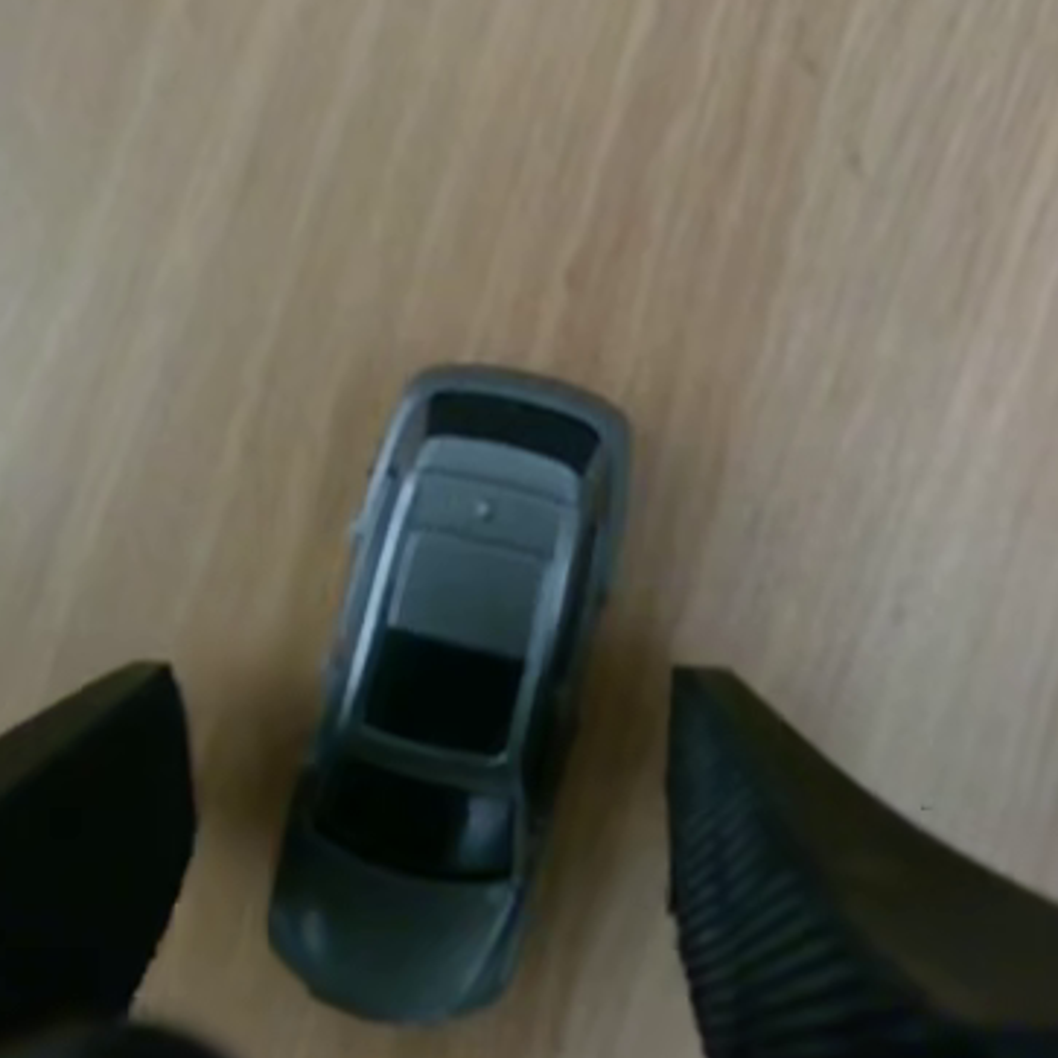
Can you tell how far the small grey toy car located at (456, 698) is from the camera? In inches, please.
4.3 in

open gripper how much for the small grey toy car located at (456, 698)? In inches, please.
1.0 in

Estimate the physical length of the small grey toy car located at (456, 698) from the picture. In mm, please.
67 mm

